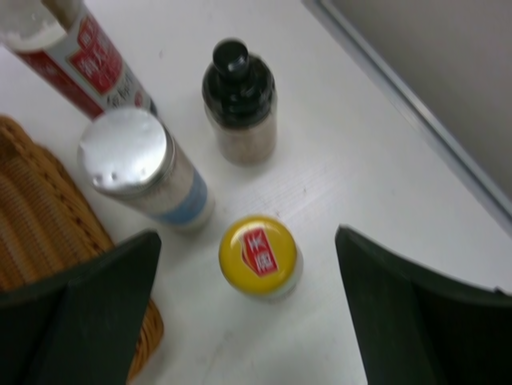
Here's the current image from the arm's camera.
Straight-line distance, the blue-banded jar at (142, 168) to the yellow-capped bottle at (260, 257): 100 millimetres.
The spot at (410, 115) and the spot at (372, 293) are 311 millimetres apart.
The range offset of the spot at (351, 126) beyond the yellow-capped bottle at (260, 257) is 222 millimetres.
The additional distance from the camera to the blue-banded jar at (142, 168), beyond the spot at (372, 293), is 86 millimetres.
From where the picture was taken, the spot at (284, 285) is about 130 millimetres away.
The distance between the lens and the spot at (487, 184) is 329 millimetres.
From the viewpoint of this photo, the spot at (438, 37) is 324 millimetres away.
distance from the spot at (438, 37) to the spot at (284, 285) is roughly 332 millimetres
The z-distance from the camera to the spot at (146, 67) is 383 millimetres.
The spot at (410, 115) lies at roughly 353 millimetres from the camera.
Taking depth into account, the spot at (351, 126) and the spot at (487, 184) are 154 millimetres apart.
